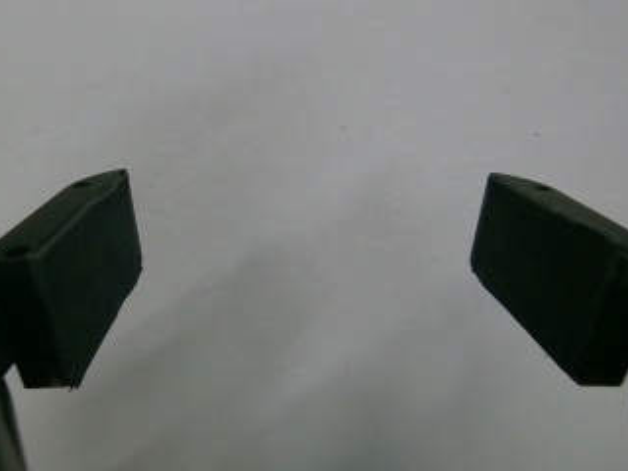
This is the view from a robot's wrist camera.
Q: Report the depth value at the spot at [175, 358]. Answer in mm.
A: 124 mm
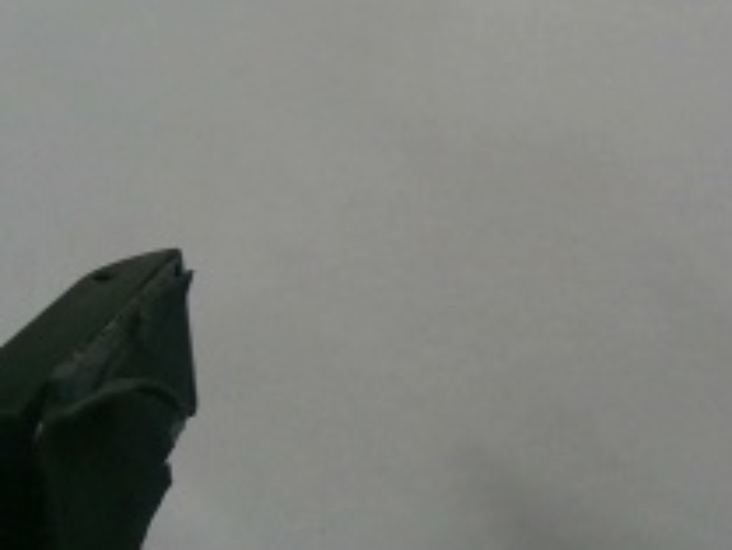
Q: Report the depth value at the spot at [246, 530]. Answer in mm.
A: 153 mm
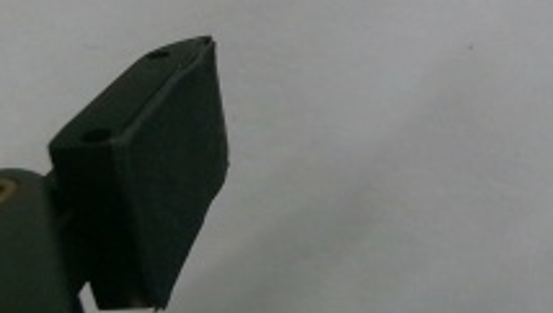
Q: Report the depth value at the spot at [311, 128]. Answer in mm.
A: 156 mm
